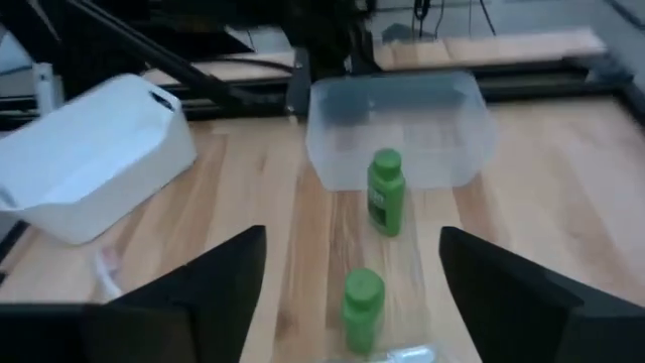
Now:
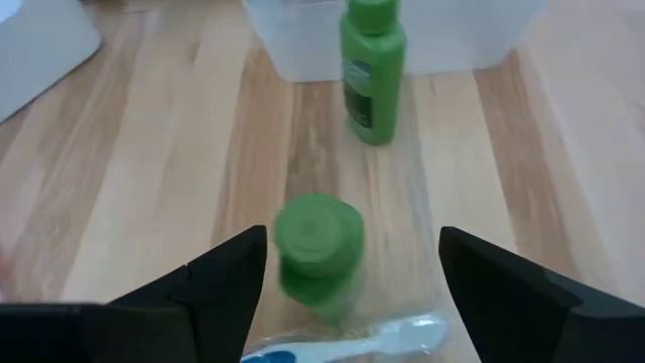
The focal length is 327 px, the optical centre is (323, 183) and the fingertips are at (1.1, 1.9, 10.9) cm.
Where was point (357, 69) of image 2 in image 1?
[377, 194]
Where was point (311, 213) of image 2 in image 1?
[360, 276]
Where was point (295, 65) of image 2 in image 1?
[335, 181]
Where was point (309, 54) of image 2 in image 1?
[344, 175]
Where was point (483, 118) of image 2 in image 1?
[458, 218]
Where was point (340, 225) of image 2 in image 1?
[374, 282]
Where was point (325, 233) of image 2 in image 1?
[368, 287]
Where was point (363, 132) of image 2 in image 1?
[380, 227]
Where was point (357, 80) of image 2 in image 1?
[377, 199]
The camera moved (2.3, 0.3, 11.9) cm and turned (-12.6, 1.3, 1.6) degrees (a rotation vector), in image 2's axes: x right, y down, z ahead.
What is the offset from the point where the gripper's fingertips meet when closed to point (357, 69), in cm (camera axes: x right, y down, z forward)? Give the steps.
Match in image 1: (377, 194)
Lens distortion: small
Corrected for the turn = (377, 194) rotated by (12.6, -1.3, -1.6) degrees = (370, 120)
Disparity in y = 120 - 69 = 51 px
Pixels from centre = 120 - 183 = -63 px
Depth = (focal length * move down - pixels from centre * move ahead) / disparity = (327 * 0.3 - (-63) * 11.9) / 51 = (98.1 - (-749.7)) / 51 = 847.8 / 51 = 16.6 cm
Right of the camera = (x - centre x) * depth / focal length = (357 - 323) * 16.6 / 327 = 1.7 cm
Down from the camera = (y - centre y) * depth / focal length = (69 - 183) * 16.6 / 327 = -5.8 cm
Offset = (right, down, depth) - fingertips = (1.7, -5.8, 16.6) - (1.1, 1.9, 10.9) = (0.6, -7.7, 5.7) cm
Between the fingers? no
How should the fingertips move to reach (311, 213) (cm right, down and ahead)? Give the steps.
Match in image 1: (360, 276)
Lens distortion: small
Corrected for the turn = (360, 276) rotated by (12.6, -1.3, -1.6) degrees = (353, 201)
Disparity in x = 353 - 311 = 42 px
Pixels from centre = 353 - 323 = 30 px
Depth = (focal length * move right - pixels from centre * move ahead) / disparity = (327 * 2.3 - 30 * 11.9) / 42 = (752.1 - 357) / 42 = 395.1 / 42 = 9.4 cm
Right of the camera = (x - centre x) * depth / focal length = (311 - 323) * 9.4 / 327 = -0.3 cm
Down from the camera = (y - centre y) * depth / focal length = (213 - 183) * 9.4 / 327 = 0.9 cm
Offset = (right, down, depth) - fingertips = (-0.3, 0.9, 9.4) - (1.1, 1.9, 10.9) = (-1.4, -1.0, -1.5) cm
Between the fingers? maybe
